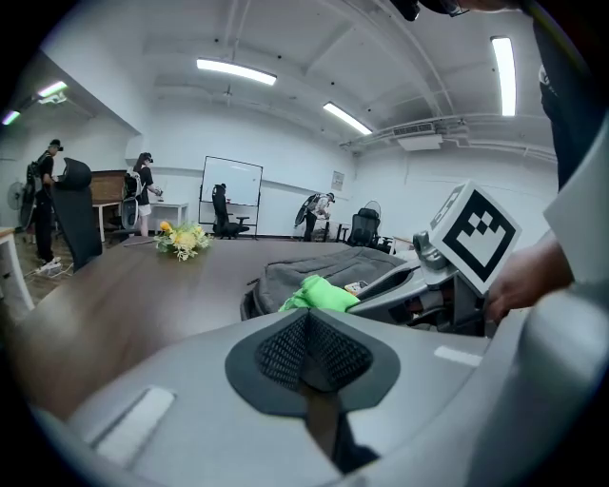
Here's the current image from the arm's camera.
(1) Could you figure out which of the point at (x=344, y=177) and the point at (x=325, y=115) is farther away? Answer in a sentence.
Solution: Of the pair the point at (x=344, y=177) and the point at (x=325, y=115), the one farther out is the point at (x=344, y=177).
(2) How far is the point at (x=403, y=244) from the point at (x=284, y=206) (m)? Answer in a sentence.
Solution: A straight line from the point at (x=403, y=244) to the point at (x=284, y=206) would be 2.93 m long.
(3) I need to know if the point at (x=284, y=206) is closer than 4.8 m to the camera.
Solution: Yes
